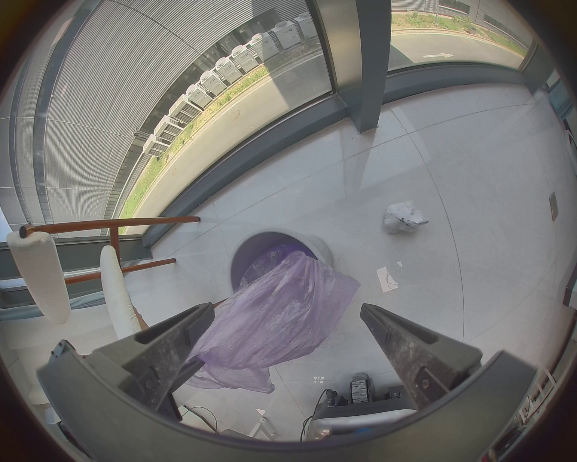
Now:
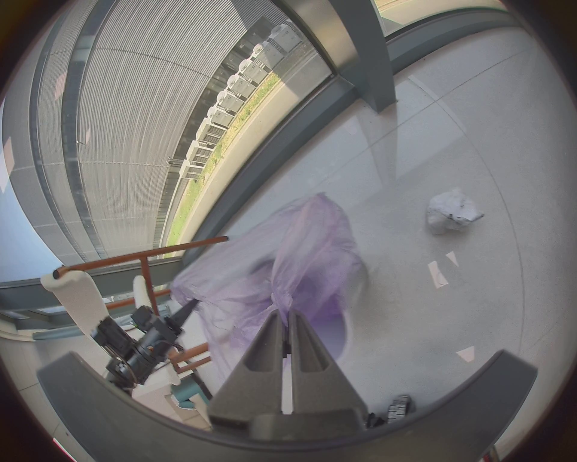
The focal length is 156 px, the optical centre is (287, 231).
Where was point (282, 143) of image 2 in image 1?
[272, 140]
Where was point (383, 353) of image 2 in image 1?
[340, 332]
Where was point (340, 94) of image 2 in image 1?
[332, 111]
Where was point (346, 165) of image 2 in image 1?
[323, 170]
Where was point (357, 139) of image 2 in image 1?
[337, 151]
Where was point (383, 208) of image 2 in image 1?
[348, 209]
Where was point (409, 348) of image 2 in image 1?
[363, 327]
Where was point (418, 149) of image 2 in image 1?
[382, 168]
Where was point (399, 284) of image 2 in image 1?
[355, 271]
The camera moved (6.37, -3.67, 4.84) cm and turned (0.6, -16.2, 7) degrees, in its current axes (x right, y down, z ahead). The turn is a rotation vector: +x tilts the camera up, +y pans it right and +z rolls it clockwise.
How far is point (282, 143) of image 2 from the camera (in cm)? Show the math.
Same point in image 1: (272, 140)
Lens distortion: too large to triangulate
Depth by eye ~ 42.5 cm
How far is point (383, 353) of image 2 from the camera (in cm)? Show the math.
Same point in image 1: (340, 332)
Lens distortion: too large to triangulate
Depth by eye ~ 33.7 cm
